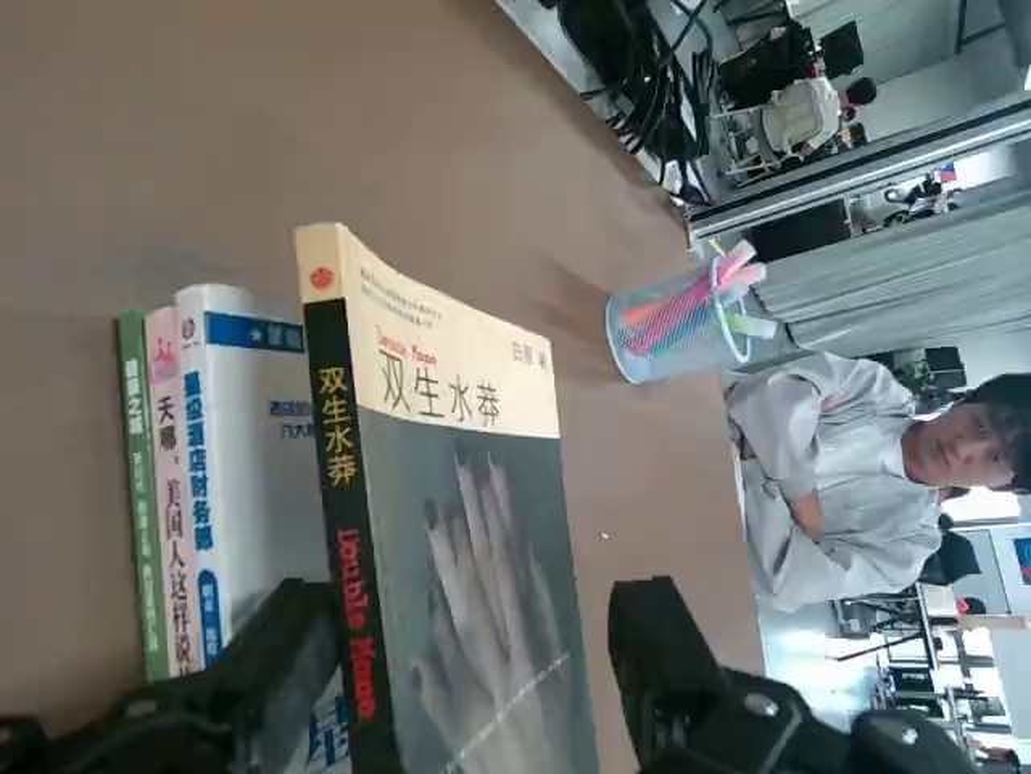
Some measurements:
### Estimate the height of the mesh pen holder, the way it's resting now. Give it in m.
0.09 m.

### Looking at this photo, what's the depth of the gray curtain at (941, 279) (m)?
4.85 m.

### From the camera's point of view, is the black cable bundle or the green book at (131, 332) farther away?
The black cable bundle.

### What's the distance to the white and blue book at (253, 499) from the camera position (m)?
0.17 m.

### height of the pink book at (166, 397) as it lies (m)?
0.03 m.

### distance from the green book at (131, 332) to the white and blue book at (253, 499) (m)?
0.07 m.

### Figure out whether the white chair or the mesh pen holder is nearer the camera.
The mesh pen holder.

